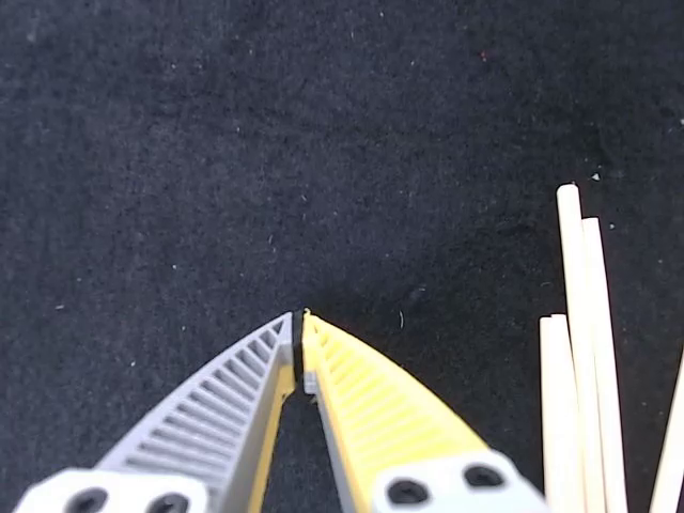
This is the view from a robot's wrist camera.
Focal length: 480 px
the chopsticks at (583, 342) observed depth = 0.142 metres
distance from camera to point (30, 355) = 0.136 metres
point (562, 145) z-depth = 0.150 metres
point (43, 418) / the chopsticks at (583, 342) distance = 0.155 metres
point (600, 453) distance from viewpoint = 0.140 metres
